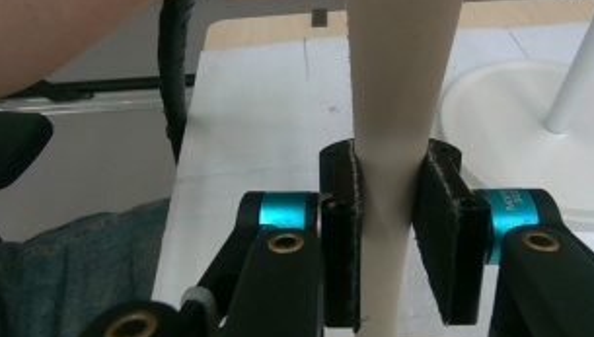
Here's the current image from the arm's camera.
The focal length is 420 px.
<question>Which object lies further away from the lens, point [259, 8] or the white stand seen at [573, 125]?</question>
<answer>Point [259, 8] is more distant.</answer>
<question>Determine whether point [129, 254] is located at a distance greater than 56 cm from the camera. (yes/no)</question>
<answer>no</answer>
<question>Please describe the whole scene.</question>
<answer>A black gripper with shiny blue parts has its two jaws on either side of a pale, upright pole. Behind it is a table covered with white sheets, with a round white base and a thin white rod on the right. On the left, part of a person's bare arm and some blue denim can be seen.</answer>
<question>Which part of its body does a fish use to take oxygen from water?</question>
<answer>Its gills</answer>
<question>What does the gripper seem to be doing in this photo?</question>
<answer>Gripping a pale upright pole</answer>
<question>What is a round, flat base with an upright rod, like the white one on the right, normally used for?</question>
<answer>It is normally used to hold something upright and steady.</answer>
